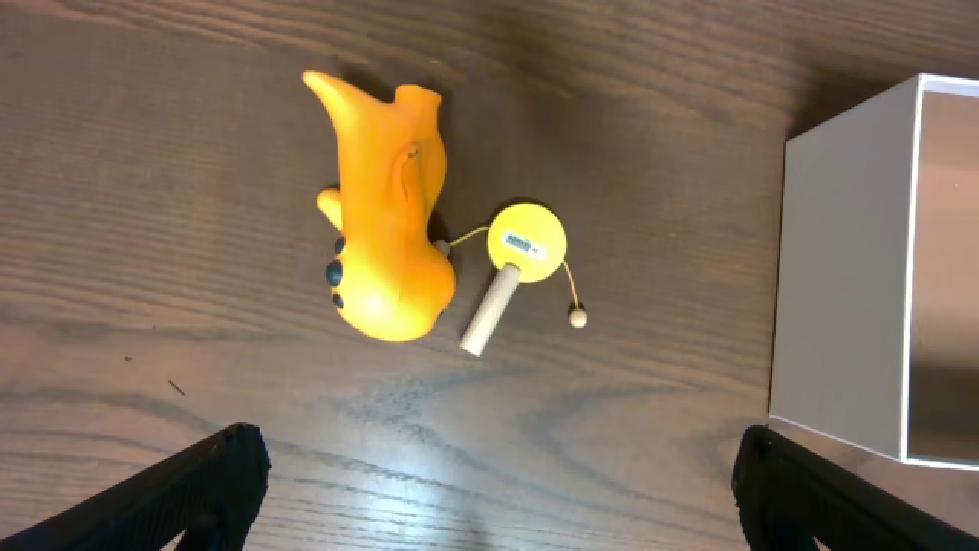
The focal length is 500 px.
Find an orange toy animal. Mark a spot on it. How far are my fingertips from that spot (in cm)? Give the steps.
Where the fingertips would meet: at (488, 452), depth ~ 9.5 cm
Orange toy animal: at (389, 273), depth ~ 25.2 cm
Ahead = object depth - fingertip depth = 25.2 - 9.5 = 15.7 cm
Right of the fingertips ~ -5.2 cm
Down from the fingertips ~ -3.5 cm
Straight-line distance = sqrt(ahead**2 + right**2 + down**2) = sqrt(15.7**2 + (-5.2)**2 + (-3.5)**2) = 16.9 cm
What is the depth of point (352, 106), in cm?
26.1
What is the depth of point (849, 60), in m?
0.345
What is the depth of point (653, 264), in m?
0.327
